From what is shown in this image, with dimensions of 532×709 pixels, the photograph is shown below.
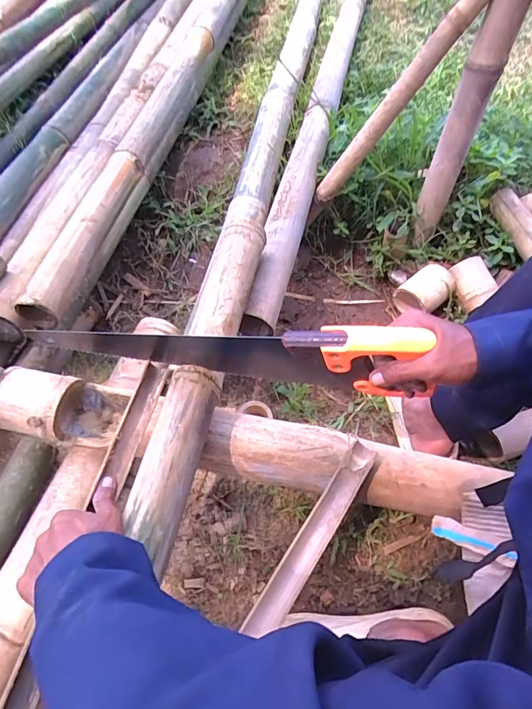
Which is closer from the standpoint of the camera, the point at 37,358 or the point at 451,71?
the point at 37,358

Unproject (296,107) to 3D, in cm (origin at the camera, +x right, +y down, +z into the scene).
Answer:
(7.5, -60.7, 99.3)

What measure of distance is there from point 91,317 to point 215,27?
86.3 cm

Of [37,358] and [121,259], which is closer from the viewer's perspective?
[37,358]

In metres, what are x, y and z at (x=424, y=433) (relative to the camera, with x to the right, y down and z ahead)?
(0.245, 0.122, 0.624)

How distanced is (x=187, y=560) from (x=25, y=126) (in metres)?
1.00

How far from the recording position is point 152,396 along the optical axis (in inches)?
20.25

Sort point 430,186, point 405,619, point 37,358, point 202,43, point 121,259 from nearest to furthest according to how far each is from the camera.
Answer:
point 405,619
point 37,358
point 430,186
point 121,259
point 202,43

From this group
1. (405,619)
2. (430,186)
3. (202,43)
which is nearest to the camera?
(405,619)

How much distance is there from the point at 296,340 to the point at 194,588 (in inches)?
15.58

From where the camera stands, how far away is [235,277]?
0.59m

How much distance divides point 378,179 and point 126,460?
72.7cm

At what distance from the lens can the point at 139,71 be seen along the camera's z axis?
3.288 feet

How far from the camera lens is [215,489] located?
2.108 ft

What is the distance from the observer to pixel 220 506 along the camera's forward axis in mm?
626

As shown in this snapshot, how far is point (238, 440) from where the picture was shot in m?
0.55

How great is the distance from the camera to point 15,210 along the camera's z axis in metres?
0.86

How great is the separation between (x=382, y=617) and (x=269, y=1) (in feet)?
5.39

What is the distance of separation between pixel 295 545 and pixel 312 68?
3.769 ft

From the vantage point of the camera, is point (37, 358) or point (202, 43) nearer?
point (37, 358)

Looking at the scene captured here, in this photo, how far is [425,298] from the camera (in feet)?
2.54

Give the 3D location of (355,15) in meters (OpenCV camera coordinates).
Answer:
(0.260, -0.991, 1.177)

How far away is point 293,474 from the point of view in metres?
0.56
